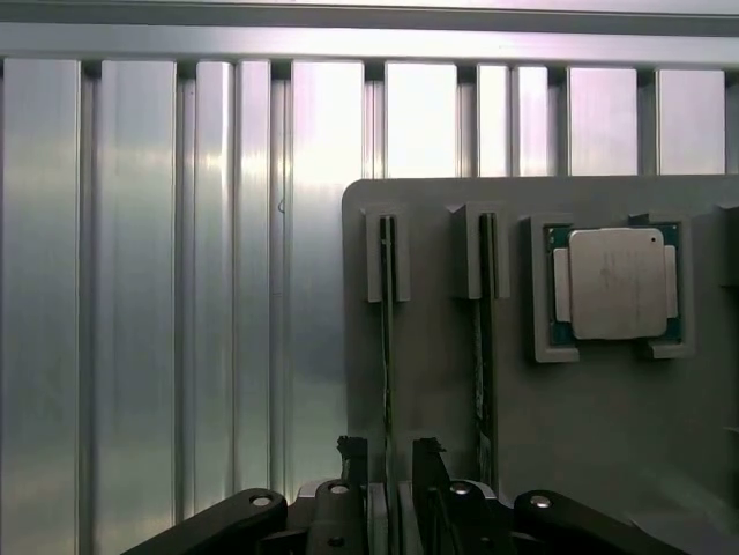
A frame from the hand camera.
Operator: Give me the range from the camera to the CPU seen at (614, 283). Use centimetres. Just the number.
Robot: 17
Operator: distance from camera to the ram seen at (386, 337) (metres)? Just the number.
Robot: 0.17
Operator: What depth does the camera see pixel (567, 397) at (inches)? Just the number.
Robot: 7
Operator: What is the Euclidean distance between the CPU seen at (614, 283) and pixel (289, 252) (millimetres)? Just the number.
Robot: 130
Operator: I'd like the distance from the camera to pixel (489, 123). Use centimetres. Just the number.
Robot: 20
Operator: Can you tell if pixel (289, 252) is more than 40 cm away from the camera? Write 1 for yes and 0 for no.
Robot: 0
